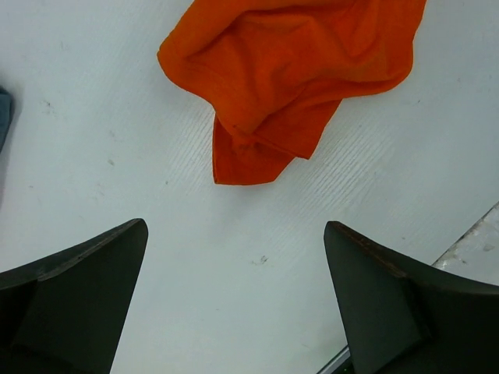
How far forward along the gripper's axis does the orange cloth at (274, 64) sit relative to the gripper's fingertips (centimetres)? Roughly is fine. 14 centimetres
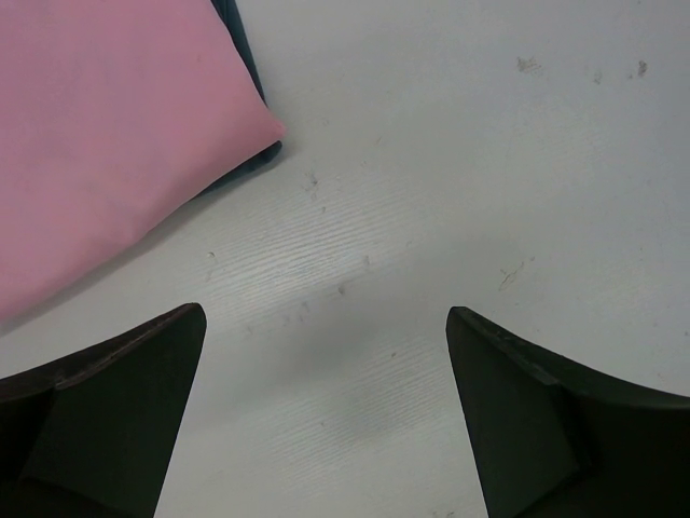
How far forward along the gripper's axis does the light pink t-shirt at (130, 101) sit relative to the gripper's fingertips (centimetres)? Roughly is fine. 17 centimetres
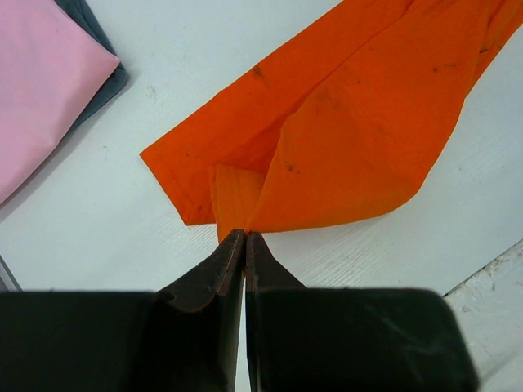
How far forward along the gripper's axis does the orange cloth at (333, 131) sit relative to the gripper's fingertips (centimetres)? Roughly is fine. 21 centimetres
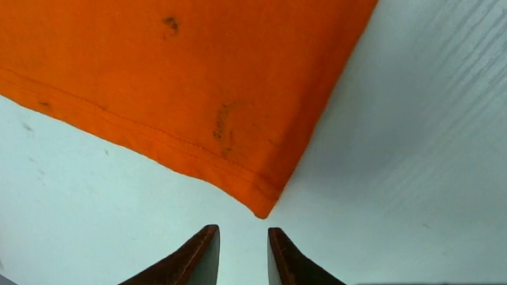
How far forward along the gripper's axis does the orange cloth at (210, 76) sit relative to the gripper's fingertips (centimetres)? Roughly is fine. 5 centimetres
